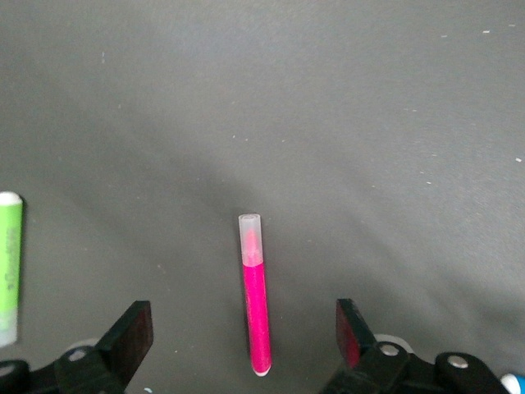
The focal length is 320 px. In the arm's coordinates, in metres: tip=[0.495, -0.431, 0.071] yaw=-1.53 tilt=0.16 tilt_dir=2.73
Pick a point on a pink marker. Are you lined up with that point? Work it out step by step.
Pink marker: at (254, 305)
Where the gripper would land: (256, 266)
Gap right in the picture ≈ -0.002 m
Gap up in the picture ≈ -0.031 m
Picture right, in the arm's axes = (cos(yaw), sin(yaw)) = (cos(-1.53), sin(-1.53)) = (0.041, -0.999)
Picture up, in the arm's axes = (-sin(yaw), cos(yaw)) = (0.999, 0.041)
Move = gap right × picture right + gap up × picture up = -0.002 × (0.041, -0.999) + (-0.031) × (0.999, 0.041) = (-0.031, 0.001) m
Target = tip + move = (0.495, -0.431) + (-0.031, 0.001) = (0.464, -0.430) m
Length of the move = √((-0.031)² + 0.001²) = 0.031 m
Lined up (within 0.02 m)? 0.031 ≥ 0.02, so no
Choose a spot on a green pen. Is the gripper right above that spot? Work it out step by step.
Green pen: at (8, 267)
Where the gripper would land: (256, 266)
Gap right in the picture ≈ -0.191 m
Gap up in the picture ≈ -0.003 m
Picture right, in the arm's axes = (cos(yaw), sin(yaw)) = (cos(-1.53), sin(-1.53)) = (0.041, -0.999)
Picture up, in the arm's axes = (-sin(yaw), cos(yaw)) = (0.999, 0.041)
Move = gap right × picture right + gap up × picture up = -0.191 × (0.041, -0.999) + (-0.003) × (0.999, 0.041) = (-0.011, 0.191) m
Target = tip + move = (0.495, -0.431) + (-0.011, 0.191) = (0.484, -0.240) m
Length of the move = √((-0.011)² + 0.191²) = 0.191 m
Lined up (within 0.02 m)? 0.191 ≥ 0.02, so no
